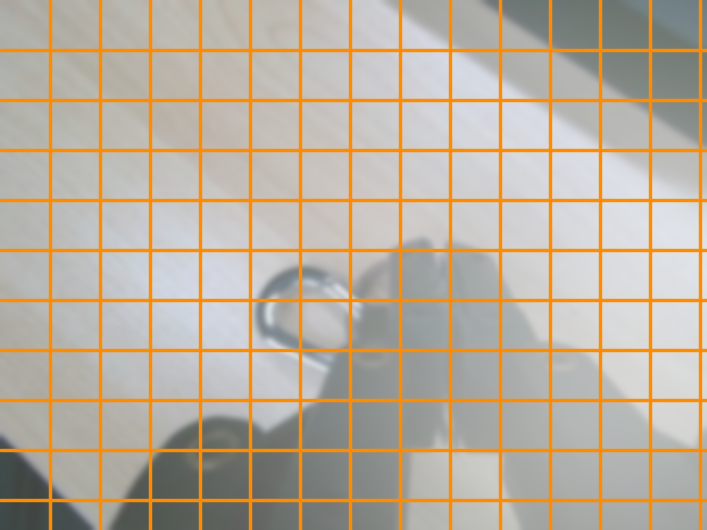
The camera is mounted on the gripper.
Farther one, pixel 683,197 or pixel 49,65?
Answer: pixel 49,65
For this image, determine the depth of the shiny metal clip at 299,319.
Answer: approximately 13.2 centimeters
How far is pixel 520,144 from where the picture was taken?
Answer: approximately 12.7 centimeters
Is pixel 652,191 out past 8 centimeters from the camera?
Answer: yes
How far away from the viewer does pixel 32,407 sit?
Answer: approximately 14.2 centimeters
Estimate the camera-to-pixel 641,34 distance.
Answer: approximately 10.1 centimeters
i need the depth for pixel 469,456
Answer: approximately 11.9 centimeters
